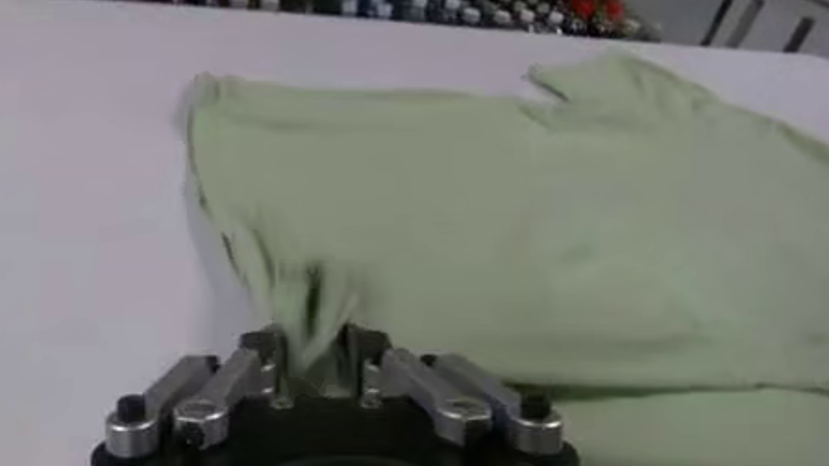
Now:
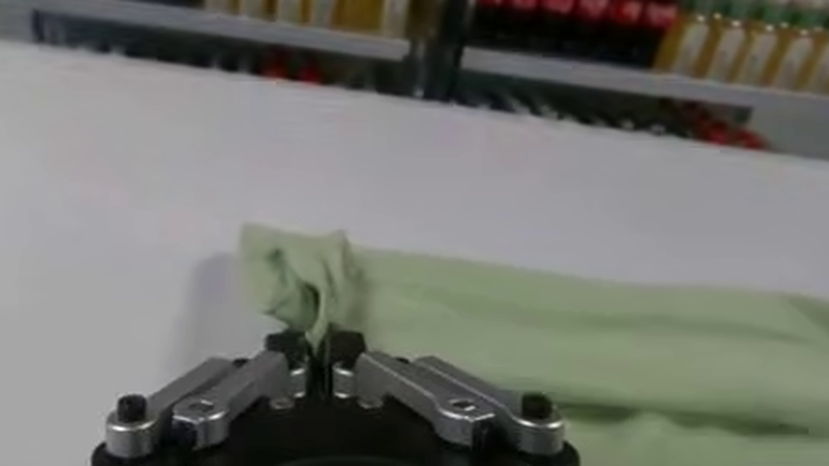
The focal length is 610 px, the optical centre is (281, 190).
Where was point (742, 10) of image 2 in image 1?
out of view
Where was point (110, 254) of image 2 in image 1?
[58, 193]
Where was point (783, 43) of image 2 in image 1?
out of view
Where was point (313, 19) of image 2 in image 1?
out of view
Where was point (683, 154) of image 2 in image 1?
[527, 44]
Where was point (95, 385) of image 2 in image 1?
[71, 296]
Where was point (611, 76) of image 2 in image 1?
out of view
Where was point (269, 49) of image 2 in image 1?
out of view
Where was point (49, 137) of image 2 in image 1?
out of view
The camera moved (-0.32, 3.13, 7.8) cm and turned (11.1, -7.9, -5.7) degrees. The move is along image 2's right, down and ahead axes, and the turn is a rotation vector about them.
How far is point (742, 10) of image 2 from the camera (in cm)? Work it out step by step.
Same point in image 1: out of view, so can't triangulate
Estimated depth ≈ 121.4 cm
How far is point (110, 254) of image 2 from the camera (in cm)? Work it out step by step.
Same point in image 1: (58, 193)
Lens distortion: small
Without the rotation = (58, 193) rotated by (-11.1, 7.9, 5.7) degrees = (142, 292)
Disparity in y = 292 - 254 = 38 px
Pixels from centre = 292 - 190 = 102 px
Depth = (focal length * move down - pixels from centre * move ahead) / disparity = (610 * 3.13 - 102 * 7.8) / 38 = (1909.3 - 795.6) / 38 = 1113.7 / 38 = 29.3 cm
